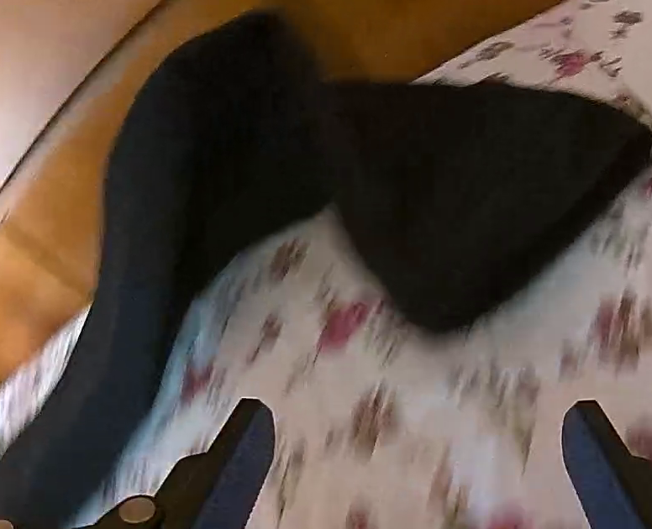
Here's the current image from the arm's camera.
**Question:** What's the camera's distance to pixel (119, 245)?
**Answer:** 27.5 centimetres

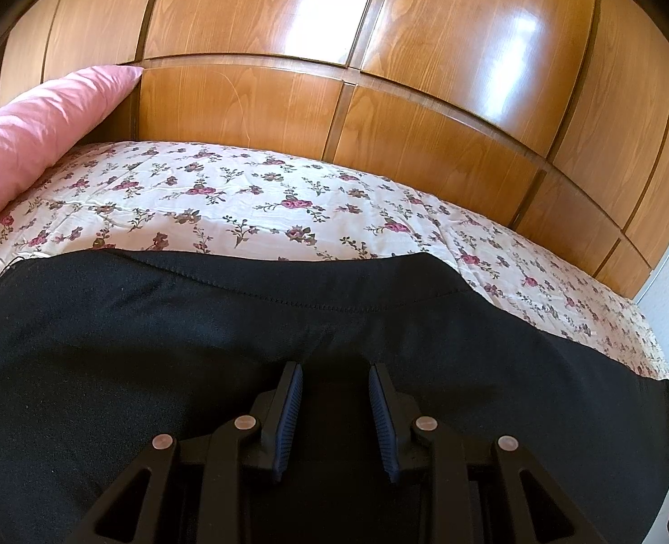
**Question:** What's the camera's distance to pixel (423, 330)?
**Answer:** 14.9 centimetres

